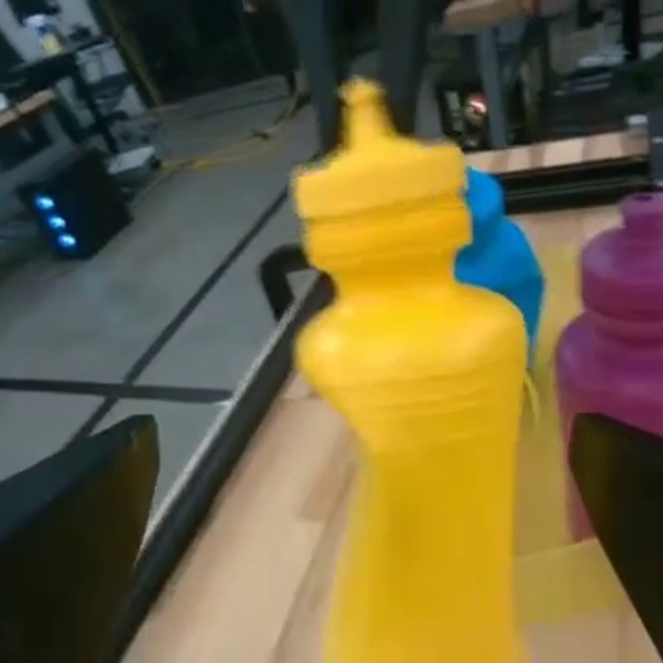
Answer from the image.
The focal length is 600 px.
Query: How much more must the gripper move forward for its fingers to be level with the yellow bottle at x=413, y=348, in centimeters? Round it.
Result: 5 centimeters
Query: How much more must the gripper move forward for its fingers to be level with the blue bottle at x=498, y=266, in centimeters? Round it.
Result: 26 centimeters
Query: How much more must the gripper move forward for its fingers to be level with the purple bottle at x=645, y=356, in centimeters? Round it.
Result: 12 centimeters
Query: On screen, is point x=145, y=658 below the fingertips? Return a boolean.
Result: True
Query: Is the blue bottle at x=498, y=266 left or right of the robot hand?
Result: Right
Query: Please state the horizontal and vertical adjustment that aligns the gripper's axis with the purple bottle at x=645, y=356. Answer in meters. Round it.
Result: 0.12 meters to the right; 0.03 meters down
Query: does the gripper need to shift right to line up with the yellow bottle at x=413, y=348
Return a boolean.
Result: True
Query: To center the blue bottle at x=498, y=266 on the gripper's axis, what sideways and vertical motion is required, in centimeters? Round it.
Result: 10 centimeters to the right; 3 centimeters down
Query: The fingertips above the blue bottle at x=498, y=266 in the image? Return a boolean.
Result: False
